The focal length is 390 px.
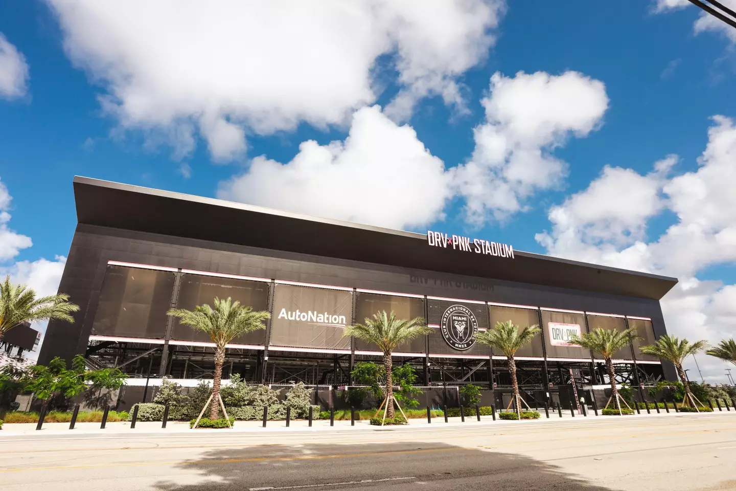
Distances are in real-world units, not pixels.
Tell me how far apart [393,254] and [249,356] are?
18897 millimetres

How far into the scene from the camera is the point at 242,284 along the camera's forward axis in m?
36.6

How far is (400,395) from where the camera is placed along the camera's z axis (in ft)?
104

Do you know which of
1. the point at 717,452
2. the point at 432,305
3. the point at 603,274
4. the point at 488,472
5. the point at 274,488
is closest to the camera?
the point at 274,488

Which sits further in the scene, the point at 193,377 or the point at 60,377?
the point at 193,377

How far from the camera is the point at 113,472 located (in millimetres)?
8961

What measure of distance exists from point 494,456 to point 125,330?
30996mm

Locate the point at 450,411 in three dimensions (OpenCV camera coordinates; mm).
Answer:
(7187, 14575, 34344)

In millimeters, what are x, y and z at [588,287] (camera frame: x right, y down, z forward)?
(30976, 5936, 55188)

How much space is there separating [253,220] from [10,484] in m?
30.6

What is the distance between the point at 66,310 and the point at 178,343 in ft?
26.8

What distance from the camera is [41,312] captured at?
2392 centimetres

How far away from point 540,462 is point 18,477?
41.4 ft

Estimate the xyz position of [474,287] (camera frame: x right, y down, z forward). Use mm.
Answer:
(12834, 5103, 47438)

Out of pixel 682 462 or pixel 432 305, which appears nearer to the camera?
pixel 682 462

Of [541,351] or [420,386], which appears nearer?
[420,386]

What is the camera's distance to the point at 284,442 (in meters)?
15.6

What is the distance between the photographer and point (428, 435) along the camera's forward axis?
18859 mm

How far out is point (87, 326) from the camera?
3192 centimetres

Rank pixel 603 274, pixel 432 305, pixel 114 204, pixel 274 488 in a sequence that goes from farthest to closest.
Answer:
pixel 603 274 → pixel 432 305 → pixel 114 204 → pixel 274 488

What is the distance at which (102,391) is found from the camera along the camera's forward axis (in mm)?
28094

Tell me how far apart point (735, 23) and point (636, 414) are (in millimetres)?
38591

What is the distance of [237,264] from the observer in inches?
1478
